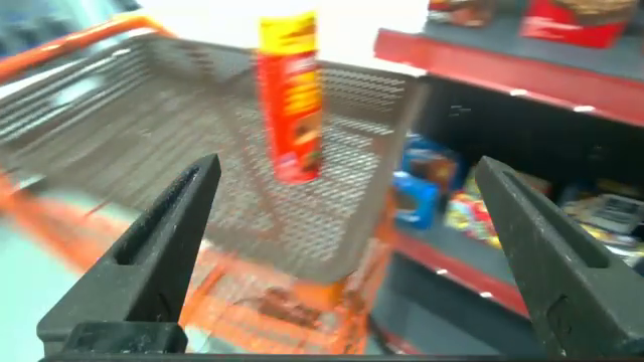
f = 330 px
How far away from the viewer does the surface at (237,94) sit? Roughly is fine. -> The surface at (237,94) sits about 53 cm away.
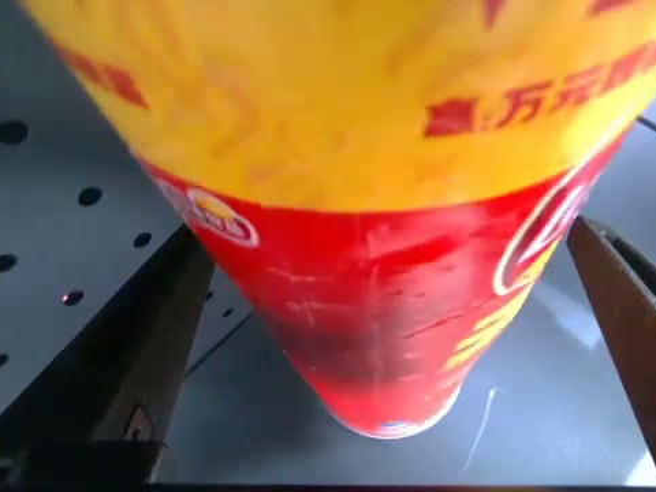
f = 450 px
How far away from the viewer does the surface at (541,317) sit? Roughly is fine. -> The surface at (541,317) sits about 18 cm away.
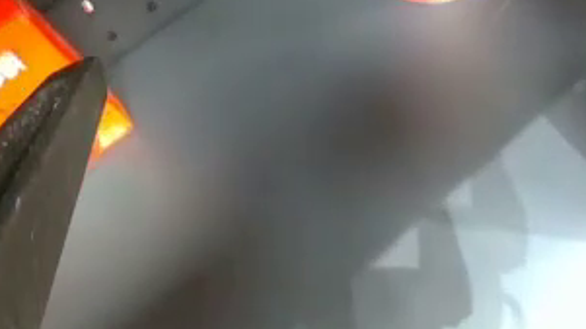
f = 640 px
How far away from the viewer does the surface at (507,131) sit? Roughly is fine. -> The surface at (507,131) sits about 27 cm away.
